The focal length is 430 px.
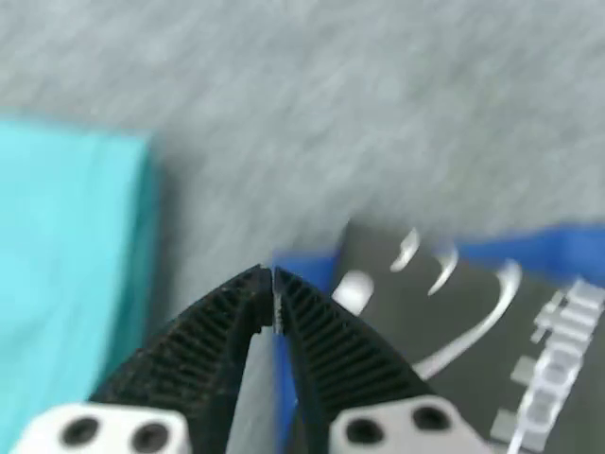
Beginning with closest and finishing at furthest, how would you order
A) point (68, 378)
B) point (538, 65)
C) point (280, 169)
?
point (68, 378)
point (280, 169)
point (538, 65)

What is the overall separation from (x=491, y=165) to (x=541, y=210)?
31 millimetres

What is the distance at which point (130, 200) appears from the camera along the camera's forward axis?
0.458 ft

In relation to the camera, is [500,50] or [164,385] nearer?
[164,385]

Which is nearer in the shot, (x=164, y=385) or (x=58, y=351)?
(x=164, y=385)

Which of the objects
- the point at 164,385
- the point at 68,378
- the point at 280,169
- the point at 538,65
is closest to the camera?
the point at 164,385

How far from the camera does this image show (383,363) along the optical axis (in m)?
0.092

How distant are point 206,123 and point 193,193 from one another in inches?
0.99

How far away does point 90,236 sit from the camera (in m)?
0.140

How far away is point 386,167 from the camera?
0.552ft

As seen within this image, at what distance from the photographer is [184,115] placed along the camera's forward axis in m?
0.150

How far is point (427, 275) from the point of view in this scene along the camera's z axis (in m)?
0.138

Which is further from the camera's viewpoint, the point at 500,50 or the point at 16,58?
the point at 500,50

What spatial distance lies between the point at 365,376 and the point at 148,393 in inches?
1.69

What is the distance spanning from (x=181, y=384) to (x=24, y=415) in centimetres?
8.3

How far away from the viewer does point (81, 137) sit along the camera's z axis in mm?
138

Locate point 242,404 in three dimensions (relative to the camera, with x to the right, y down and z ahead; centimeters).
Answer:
(-2.0, 6.6, 15.6)

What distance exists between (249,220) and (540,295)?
0.103 m

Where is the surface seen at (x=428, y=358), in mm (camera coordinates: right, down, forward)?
(42, 44, 138)

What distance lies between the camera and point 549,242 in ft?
0.589

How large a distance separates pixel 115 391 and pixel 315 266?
0.275 feet

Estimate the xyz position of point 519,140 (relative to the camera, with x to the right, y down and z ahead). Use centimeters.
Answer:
(9.4, -3.4, 18.2)

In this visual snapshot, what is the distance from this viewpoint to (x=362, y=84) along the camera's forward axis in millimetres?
166
